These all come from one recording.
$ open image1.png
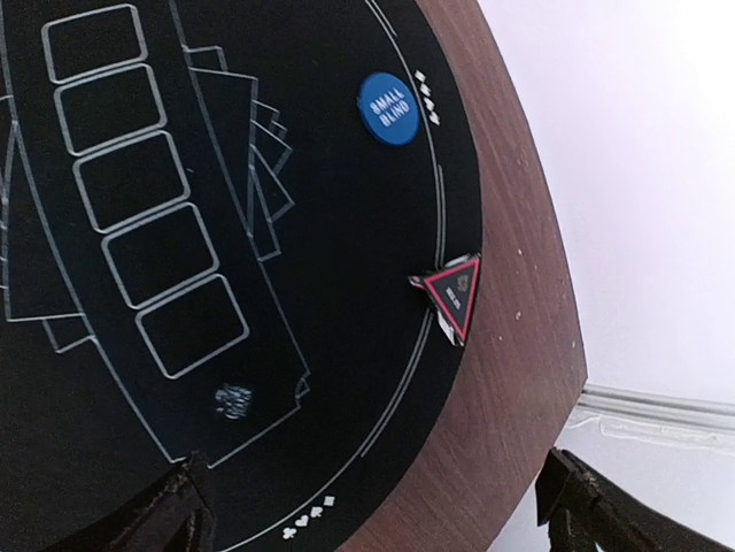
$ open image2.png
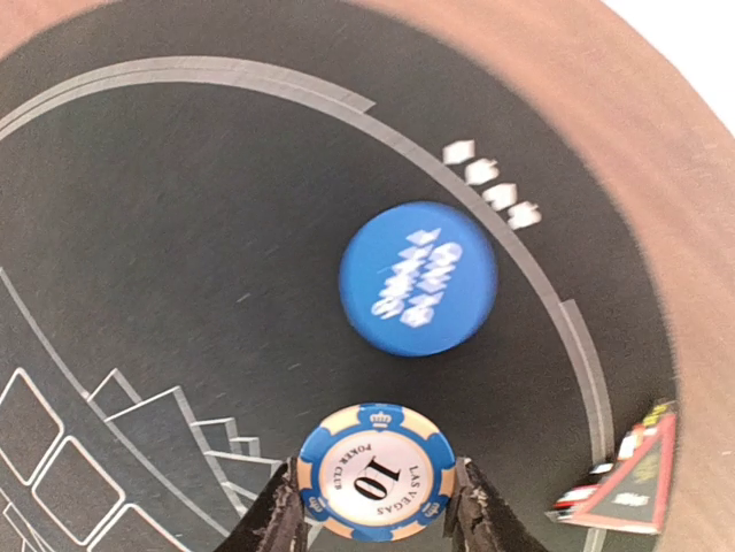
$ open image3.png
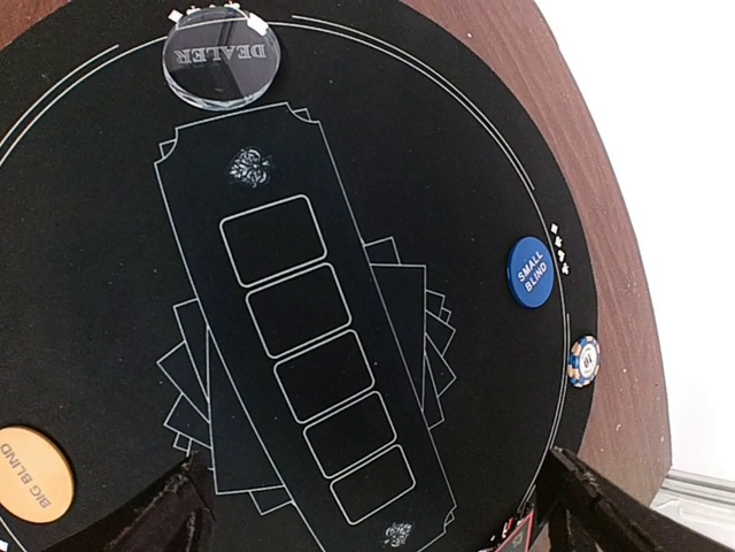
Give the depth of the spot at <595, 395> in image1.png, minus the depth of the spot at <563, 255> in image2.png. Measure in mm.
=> 373 millimetres
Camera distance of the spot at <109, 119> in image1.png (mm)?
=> approx. 133 millimetres
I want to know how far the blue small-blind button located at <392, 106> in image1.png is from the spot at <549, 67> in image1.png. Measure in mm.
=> approx. 206 millimetres
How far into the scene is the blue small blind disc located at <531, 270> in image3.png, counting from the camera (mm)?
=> approx. 254 millimetres
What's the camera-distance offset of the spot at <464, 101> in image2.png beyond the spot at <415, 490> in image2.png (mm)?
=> approx. 49 millimetres
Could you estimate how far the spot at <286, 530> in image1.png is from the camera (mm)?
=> approx. 191 millimetres
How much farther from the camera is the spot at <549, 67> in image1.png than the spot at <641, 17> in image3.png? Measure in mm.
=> 77 millimetres
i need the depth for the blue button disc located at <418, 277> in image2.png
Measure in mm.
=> approx. 124 millimetres
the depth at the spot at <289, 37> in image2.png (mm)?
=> approx. 130 millimetres
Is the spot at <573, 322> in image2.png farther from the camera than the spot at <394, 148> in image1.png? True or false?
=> false
